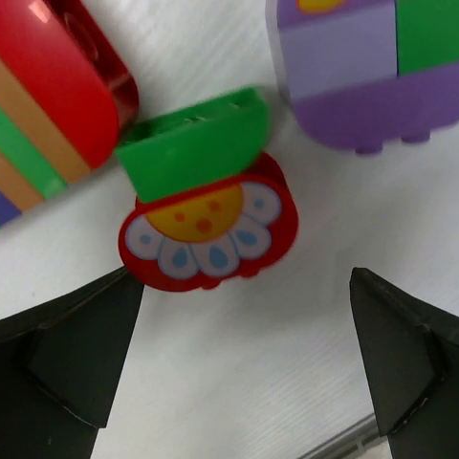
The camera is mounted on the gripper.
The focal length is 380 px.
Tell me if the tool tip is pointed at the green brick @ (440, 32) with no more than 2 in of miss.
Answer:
No.
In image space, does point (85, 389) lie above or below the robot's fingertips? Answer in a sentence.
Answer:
Point (85, 389) appears below the robot's fingertips in the image.
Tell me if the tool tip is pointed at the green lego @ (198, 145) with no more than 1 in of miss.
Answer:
No.
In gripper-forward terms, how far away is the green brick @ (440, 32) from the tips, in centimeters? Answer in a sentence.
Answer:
The forward offset of the green brick @ (440, 32) from the gripper's fingertips along the gripper's pointing direction is 2.8 cm.
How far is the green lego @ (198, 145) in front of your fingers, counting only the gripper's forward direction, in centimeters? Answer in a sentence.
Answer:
For the fingertips to be even with the green lego @ (198, 145), the arm must advance 1.1 cm.
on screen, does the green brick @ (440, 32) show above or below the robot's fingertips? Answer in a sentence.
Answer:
The green brick @ (440, 32) appears above the robot's fingertips in the picture.
